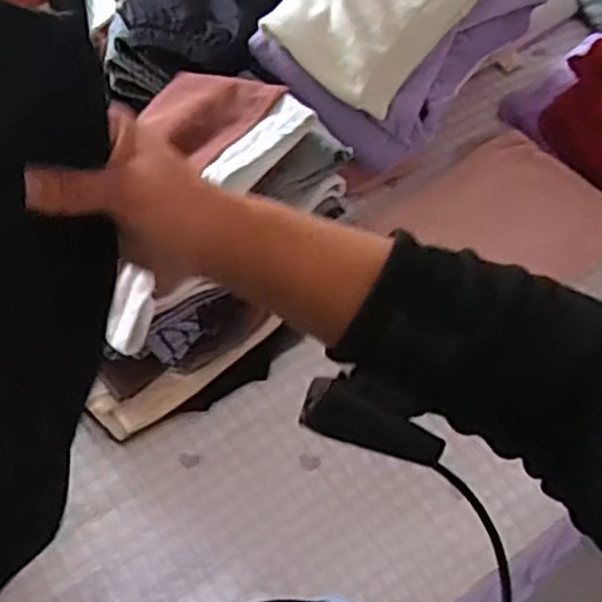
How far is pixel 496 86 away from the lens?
129.4cm

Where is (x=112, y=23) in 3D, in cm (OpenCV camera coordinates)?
(-28.2, -41.3, 105.4)

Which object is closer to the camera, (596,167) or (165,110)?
(165,110)

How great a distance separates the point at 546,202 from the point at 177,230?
33.98 inches

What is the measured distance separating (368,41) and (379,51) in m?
0.020

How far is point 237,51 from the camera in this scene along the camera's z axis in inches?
39.63

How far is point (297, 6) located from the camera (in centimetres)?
98.2

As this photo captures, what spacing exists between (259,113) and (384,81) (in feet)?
0.603

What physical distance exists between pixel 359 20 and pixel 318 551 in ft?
2.212

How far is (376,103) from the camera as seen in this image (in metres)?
0.997

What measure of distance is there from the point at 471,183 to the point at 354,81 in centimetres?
25.7

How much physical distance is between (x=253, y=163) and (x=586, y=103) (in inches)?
21.88

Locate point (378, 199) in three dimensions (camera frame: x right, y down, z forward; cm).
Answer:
(11.2, -15.6, 115.2)

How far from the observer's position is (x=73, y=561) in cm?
82.1

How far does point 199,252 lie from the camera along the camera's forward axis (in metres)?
0.354

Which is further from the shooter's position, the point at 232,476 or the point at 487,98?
the point at 487,98

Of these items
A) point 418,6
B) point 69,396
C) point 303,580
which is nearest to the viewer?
point 69,396

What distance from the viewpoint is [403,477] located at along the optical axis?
95.8 cm

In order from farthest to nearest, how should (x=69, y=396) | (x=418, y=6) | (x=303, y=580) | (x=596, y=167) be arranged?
(x=596, y=167) > (x=418, y=6) > (x=303, y=580) > (x=69, y=396)

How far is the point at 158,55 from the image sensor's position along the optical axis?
99.1 cm

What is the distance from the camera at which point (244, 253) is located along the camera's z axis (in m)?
0.361

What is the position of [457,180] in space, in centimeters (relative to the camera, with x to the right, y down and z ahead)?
(22.5, -18.0, 113.5)
